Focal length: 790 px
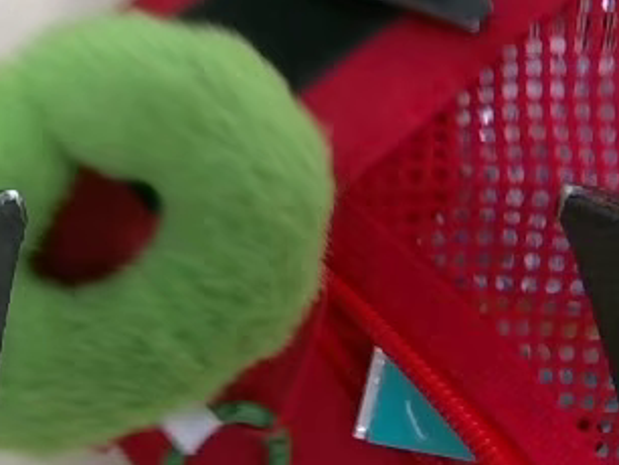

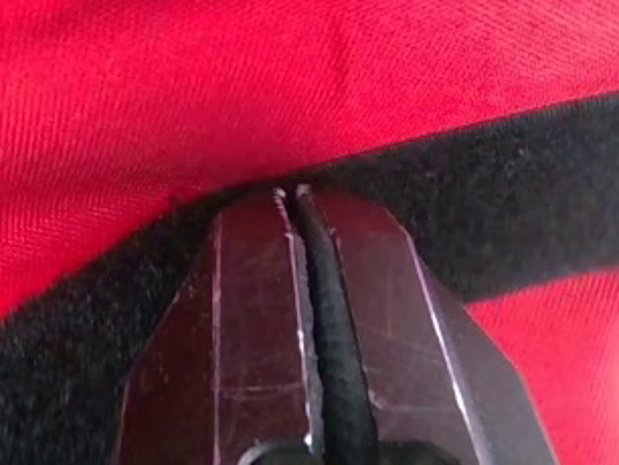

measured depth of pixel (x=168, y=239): 9 centimetres
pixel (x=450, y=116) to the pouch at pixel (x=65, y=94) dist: 5 centimetres
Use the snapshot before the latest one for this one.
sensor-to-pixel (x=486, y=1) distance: 14 centimetres
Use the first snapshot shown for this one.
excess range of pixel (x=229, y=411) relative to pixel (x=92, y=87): 3 centimetres
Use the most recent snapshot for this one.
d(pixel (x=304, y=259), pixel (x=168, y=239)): 2 centimetres
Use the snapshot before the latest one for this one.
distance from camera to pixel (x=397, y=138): 15 centimetres
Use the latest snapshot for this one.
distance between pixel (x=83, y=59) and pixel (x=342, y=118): 3 centimetres
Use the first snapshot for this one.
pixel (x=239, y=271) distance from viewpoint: 12 centimetres
